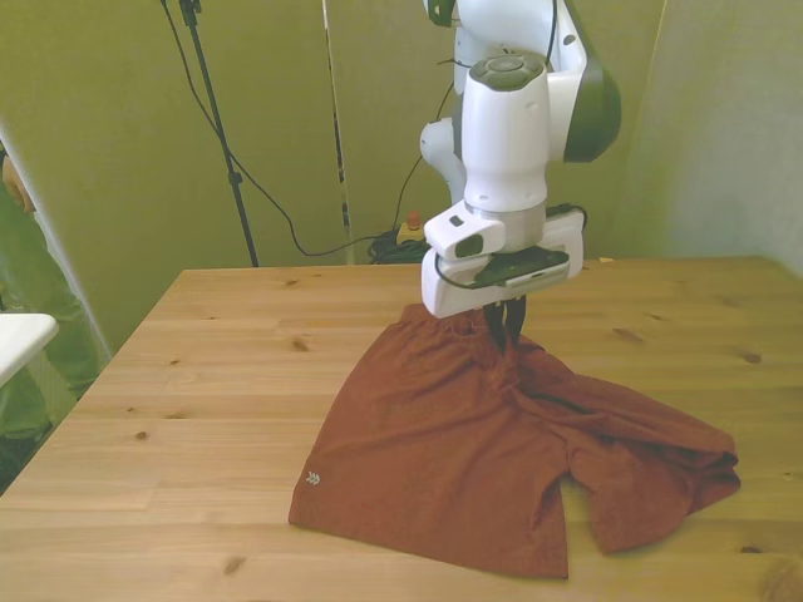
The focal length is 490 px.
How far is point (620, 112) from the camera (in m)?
0.513
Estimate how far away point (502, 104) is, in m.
0.433
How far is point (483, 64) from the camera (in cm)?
45.4
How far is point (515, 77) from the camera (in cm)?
43.1
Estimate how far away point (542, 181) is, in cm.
49.3
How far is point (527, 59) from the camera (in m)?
0.450
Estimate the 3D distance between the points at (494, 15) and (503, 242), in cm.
32.8
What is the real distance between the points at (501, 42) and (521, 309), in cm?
36.0
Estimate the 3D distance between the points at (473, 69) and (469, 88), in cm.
2.0
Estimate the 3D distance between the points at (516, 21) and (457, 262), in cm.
34.1
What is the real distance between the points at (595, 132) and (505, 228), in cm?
14.1
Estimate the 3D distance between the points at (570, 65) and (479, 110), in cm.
18.8
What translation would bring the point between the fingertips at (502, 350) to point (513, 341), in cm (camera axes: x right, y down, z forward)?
1.1, -1.3, -1.8
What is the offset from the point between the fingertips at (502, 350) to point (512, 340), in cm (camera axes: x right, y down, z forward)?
0.9, -1.5, -2.0
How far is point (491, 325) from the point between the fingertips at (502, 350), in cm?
5.5
